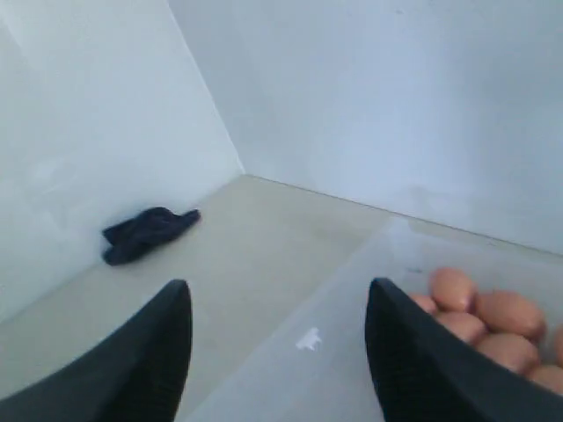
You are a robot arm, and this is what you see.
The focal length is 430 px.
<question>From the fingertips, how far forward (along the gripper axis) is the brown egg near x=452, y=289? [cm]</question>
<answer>25.1 cm.</answer>
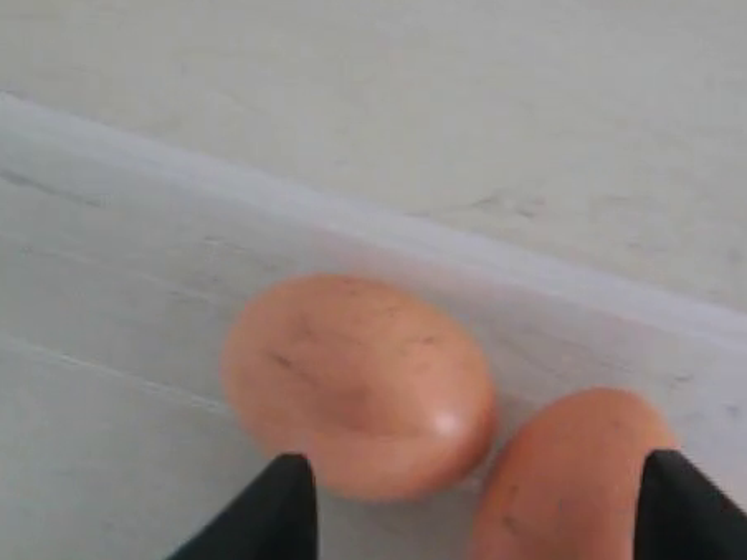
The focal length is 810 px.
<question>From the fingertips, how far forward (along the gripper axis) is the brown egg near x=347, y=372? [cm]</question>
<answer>3.9 cm.</answer>
